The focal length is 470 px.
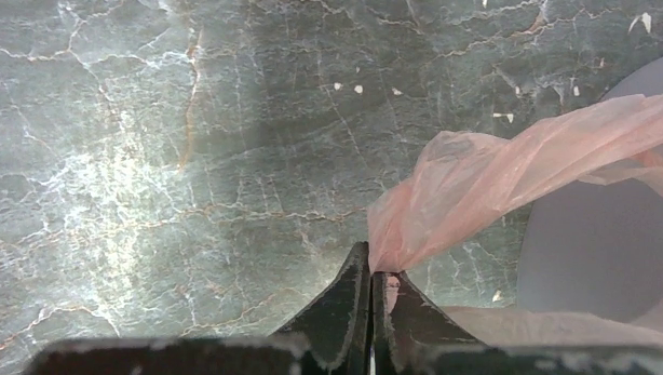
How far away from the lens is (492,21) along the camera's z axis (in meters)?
0.163

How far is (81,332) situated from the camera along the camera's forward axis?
0.510 feet

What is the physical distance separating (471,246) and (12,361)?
15.9cm

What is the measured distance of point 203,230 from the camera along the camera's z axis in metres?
0.157

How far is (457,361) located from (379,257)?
0.097 m

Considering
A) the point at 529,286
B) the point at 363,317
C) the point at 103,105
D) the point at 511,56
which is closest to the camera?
the point at 363,317

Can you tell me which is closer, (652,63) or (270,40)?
(270,40)

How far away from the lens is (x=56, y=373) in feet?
0.111

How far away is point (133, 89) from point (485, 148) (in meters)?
0.114

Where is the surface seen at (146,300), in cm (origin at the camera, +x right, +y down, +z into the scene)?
(-6.0, 3.7, 15.8)

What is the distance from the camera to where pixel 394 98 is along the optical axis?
162 millimetres

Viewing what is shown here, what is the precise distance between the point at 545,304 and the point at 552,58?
0.100 m

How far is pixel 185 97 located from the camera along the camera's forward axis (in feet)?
0.484

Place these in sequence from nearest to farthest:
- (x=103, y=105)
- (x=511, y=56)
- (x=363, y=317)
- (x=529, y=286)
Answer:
1. (x=363, y=317)
2. (x=103, y=105)
3. (x=511, y=56)
4. (x=529, y=286)

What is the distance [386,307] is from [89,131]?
10.5cm

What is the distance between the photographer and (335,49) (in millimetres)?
154

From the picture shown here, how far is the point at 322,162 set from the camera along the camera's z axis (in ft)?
0.528

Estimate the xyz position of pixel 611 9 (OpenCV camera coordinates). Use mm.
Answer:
(110, -70, 173)

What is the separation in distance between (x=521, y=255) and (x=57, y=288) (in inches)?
6.57

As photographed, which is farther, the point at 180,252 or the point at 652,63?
the point at 652,63

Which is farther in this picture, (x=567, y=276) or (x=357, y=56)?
(x=567, y=276)

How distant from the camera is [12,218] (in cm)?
14.5

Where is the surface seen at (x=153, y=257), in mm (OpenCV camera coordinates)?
(-57, 23, 155)
